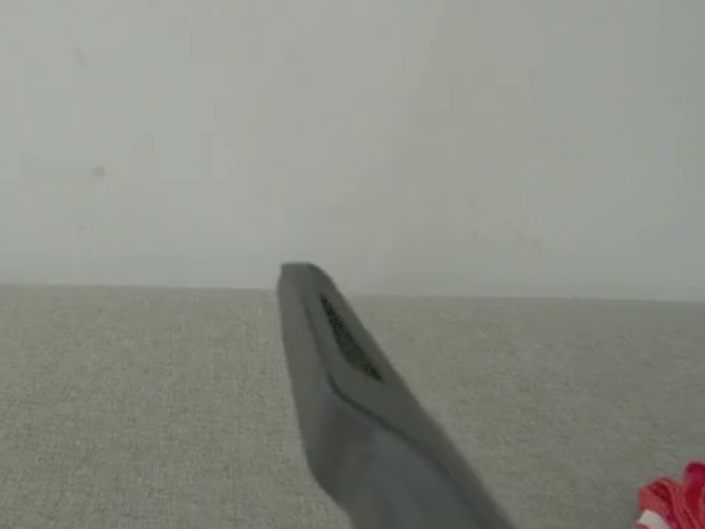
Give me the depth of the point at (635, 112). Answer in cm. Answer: Estimated at 55.0 cm.
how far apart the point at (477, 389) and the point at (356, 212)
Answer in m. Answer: It comes to 0.230 m.
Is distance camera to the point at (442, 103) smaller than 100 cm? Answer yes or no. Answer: yes
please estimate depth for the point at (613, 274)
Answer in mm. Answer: I'd say 617 mm.
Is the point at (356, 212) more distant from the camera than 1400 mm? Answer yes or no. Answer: no
